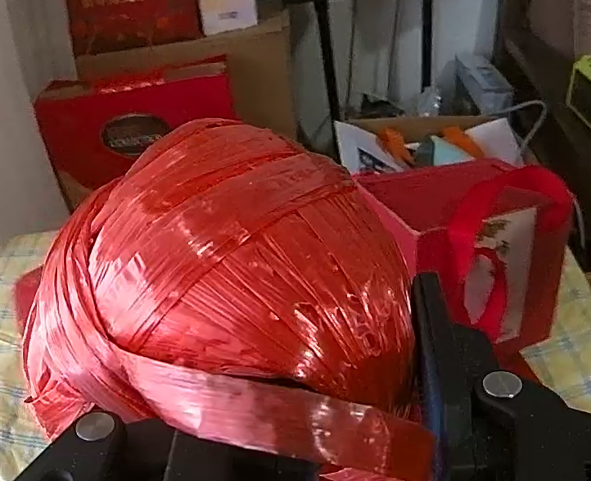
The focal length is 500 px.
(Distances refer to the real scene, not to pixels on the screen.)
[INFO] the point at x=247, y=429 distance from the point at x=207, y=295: 2.3 centimeters.
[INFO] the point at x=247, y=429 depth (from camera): 7.2 centimeters.
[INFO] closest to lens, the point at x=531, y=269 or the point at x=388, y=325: The point at x=388, y=325.
